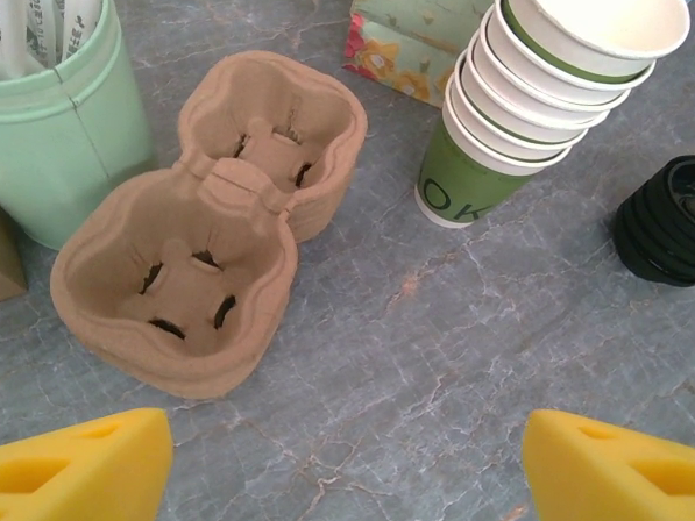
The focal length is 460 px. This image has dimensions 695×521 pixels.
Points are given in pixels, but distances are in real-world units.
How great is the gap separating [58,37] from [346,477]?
283mm

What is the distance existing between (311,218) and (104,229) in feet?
0.38

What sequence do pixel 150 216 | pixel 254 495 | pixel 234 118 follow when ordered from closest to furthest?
pixel 150 216 < pixel 254 495 < pixel 234 118

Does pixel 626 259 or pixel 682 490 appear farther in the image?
pixel 626 259

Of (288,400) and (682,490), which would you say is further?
(288,400)

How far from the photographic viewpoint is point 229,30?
42.4 cm

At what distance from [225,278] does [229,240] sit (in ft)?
0.08

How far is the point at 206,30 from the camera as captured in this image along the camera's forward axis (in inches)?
16.50

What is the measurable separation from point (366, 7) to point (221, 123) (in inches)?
6.92

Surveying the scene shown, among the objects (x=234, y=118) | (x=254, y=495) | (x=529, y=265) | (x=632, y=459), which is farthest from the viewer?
(x=529, y=265)

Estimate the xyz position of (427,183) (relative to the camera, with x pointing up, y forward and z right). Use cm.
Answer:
(5.9, 34.7, 6.1)

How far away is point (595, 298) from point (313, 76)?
0.933 ft

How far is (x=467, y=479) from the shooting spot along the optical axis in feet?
0.99

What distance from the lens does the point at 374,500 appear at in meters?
0.29

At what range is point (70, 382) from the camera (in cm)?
28.2

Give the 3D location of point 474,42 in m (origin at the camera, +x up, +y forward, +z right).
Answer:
(0.121, 0.254, 0.070)

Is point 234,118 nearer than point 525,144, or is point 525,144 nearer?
point 525,144

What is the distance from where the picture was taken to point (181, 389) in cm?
22.0

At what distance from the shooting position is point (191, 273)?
0.867 ft

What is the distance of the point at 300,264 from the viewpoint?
1.123ft

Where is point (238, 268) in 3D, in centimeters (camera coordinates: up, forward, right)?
(-0.4, 26.7, -6.4)

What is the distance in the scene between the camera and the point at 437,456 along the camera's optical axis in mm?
305

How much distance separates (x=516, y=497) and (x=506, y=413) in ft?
0.17
